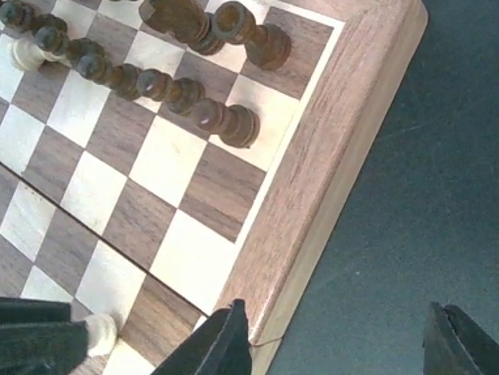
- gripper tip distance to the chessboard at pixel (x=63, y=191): 18 centimeters
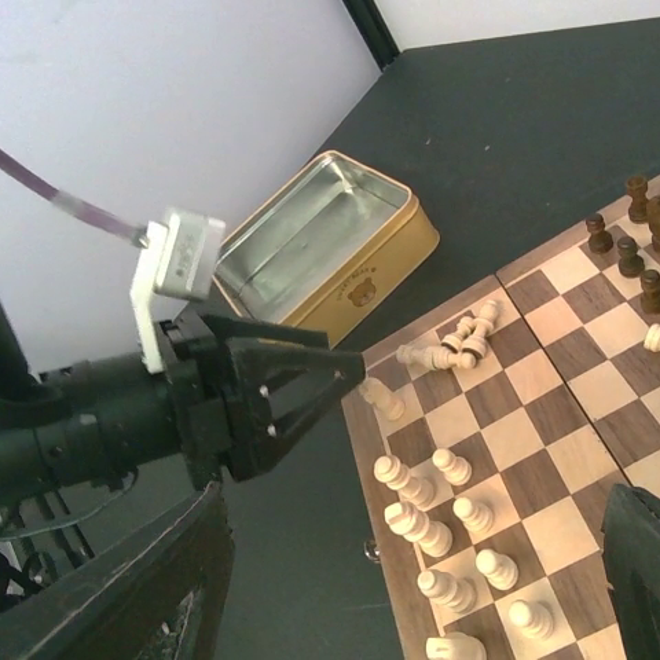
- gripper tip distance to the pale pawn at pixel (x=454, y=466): 22 centimeters
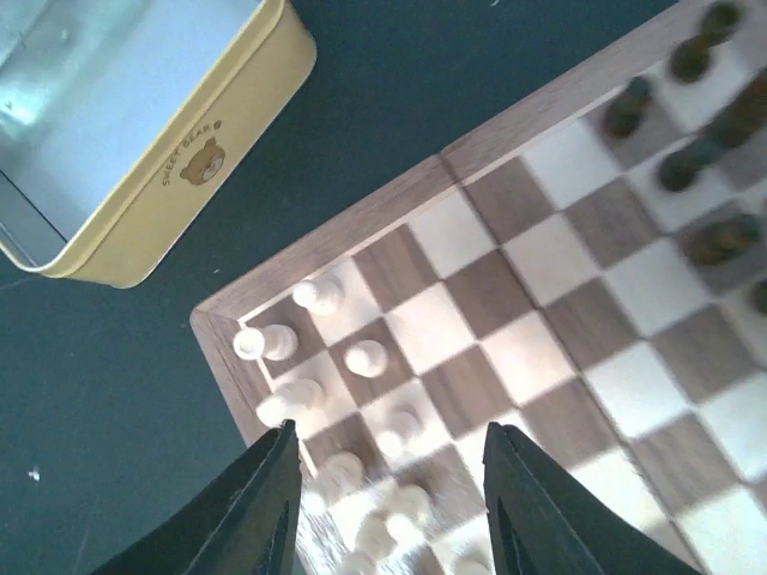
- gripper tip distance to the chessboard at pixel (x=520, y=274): 12 centimeters
